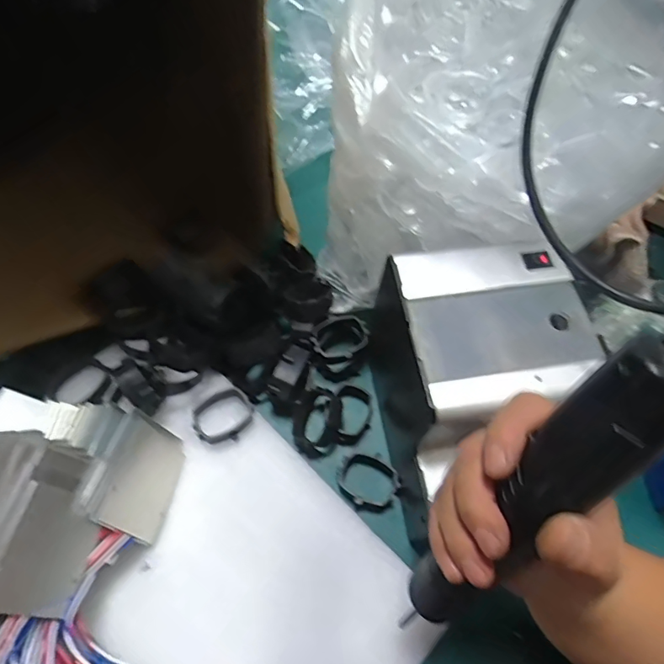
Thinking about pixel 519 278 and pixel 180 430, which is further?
pixel 180 430

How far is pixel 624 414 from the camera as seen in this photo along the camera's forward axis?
7.17 inches

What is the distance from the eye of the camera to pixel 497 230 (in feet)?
1.109

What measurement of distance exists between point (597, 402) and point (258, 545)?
0.913ft

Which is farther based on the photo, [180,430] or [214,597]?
[180,430]

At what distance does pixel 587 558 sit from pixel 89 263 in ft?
1.419

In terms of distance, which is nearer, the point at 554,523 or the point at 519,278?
the point at 554,523

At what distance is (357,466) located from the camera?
39.7 centimetres

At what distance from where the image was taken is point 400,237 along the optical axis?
0.383 meters

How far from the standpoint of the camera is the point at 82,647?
1.002ft

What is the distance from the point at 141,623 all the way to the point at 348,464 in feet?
0.600

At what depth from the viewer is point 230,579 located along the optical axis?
36.0 centimetres

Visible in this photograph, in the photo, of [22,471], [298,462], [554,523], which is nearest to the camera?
[554,523]

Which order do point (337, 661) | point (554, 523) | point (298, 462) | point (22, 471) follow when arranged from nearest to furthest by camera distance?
point (554, 523) < point (22, 471) < point (337, 661) < point (298, 462)

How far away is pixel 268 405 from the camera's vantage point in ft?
1.408

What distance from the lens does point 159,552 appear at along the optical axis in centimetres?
36.2

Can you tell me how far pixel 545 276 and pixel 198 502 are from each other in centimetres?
30.7

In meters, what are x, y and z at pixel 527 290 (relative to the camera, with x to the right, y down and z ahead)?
(0.132, -0.028, 0.325)

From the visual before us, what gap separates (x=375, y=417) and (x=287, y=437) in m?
0.079

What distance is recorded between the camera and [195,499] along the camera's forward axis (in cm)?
38.1

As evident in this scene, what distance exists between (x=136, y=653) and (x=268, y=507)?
0.126m

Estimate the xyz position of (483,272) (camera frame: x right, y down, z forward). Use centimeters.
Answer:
(10.5, -4.1, 33.4)

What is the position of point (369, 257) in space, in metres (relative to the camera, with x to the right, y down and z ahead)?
(0.033, -0.064, 0.418)
